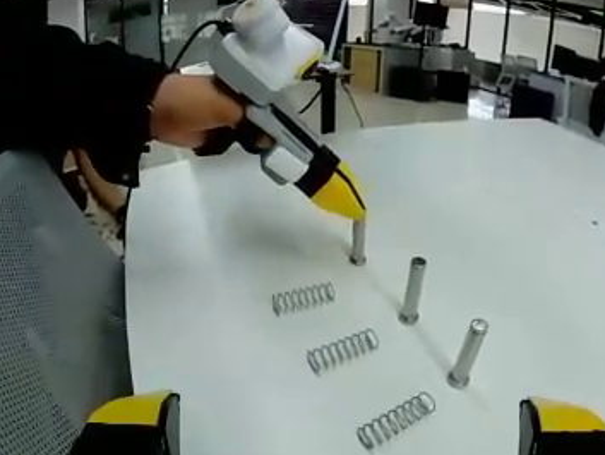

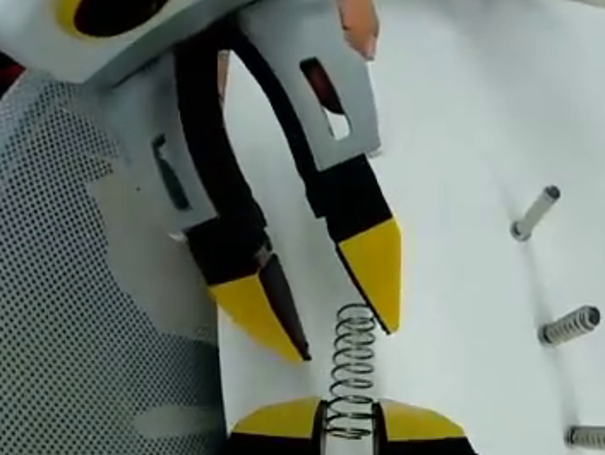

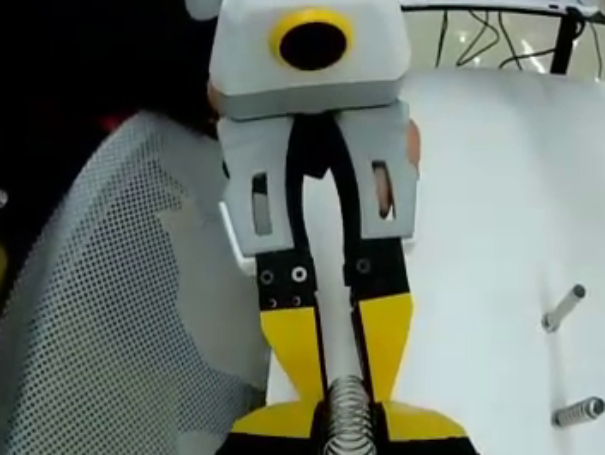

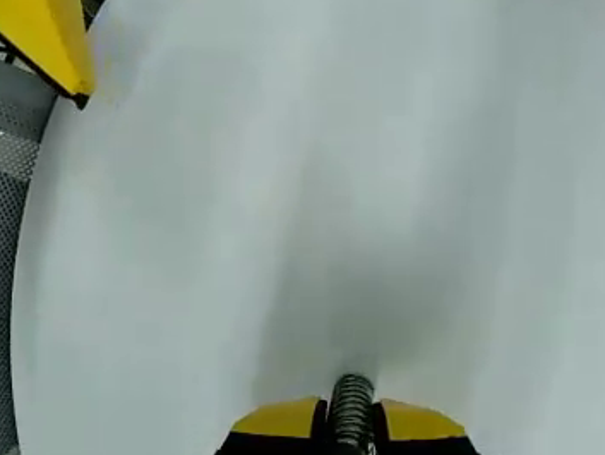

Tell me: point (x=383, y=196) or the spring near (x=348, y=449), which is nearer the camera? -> The spring near (x=348, y=449)
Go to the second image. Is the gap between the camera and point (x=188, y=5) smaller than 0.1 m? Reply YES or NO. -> YES
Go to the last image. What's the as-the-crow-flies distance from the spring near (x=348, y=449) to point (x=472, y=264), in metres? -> 0.088 m
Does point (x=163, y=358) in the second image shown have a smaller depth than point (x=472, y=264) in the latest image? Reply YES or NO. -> NO
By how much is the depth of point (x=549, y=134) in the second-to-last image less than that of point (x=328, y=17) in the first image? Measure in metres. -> 0.202 m
